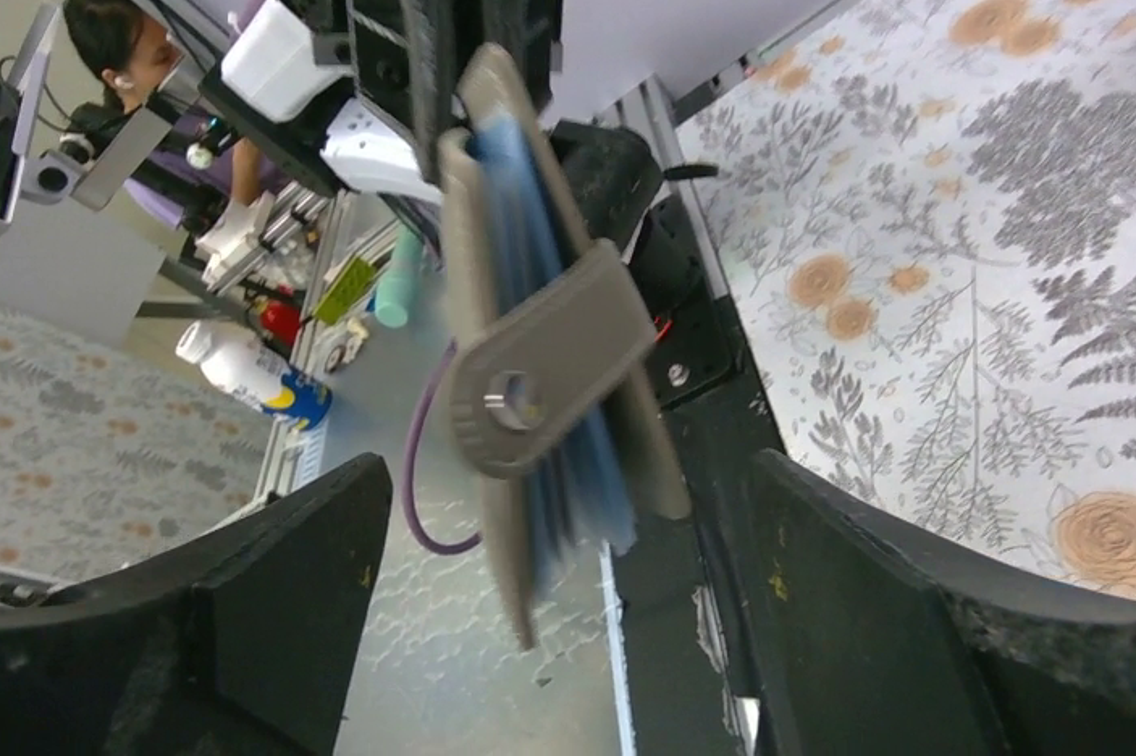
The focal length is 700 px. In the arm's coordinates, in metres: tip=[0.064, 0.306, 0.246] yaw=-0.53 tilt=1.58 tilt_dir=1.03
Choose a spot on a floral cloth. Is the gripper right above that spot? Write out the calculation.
Floral cloth: at (984, 243)
Where the gripper would land: (922, 709)
Error right in the image ≈ 0.106 m
Error up in the image ≈ 0.222 m
Image right, in the arm's axes = (cos(yaw), sin(yaw)) = (cos(-0.53), sin(-0.53)) = (0.863, -0.506)
Image up, in the arm's axes = (-sin(yaw), cos(yaw)) = (0.506, 0.863)
Move = error right × image right + error up × image up = 0.106 × (0.863, -0.506) + 0.222 × (0.506, 0.863) = (0.204, 0.138) m
Goal = tip + move = (0.064, 0.306) + (0.204, 0.138) = (0.268, 0.444) m
Distance to move = √(0.204² + 0.138²) = 0.246 m
Lined up (within 0.02 m)? 0.246 ≥ 0.02, so no
